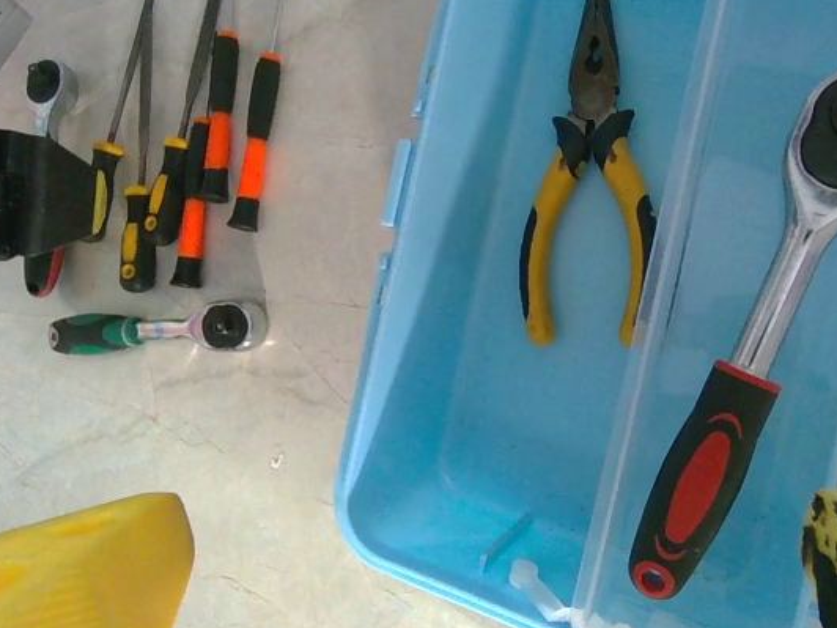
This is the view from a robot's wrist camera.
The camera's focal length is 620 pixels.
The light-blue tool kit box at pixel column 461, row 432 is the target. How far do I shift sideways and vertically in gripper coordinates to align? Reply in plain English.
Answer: In the tool frame, pointing the fingers straight at the light-blue tool kit box at pixel column 461, row 432 calls for a shift of 1.3 cm to the left and 10.7 cm down.
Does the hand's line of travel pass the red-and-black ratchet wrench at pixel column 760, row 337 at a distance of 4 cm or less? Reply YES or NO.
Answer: NO
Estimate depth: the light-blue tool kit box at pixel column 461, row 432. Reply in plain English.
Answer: The light-blue tool kit box at pixel column 461, row 432 sits about 27.8 cm away.
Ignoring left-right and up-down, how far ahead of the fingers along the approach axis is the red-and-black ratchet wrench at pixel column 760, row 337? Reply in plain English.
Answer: Approximately 7.2 cm.
